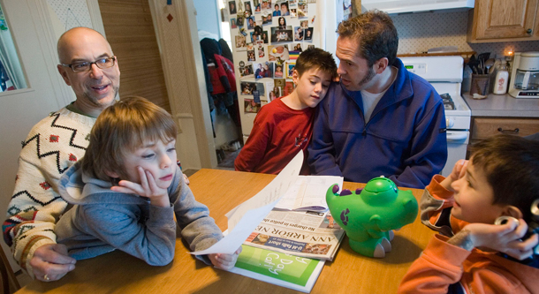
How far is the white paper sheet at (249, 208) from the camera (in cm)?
64.2
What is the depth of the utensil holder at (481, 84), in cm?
229.3
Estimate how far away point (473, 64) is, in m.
2.367
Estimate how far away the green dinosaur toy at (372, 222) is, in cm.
73.7
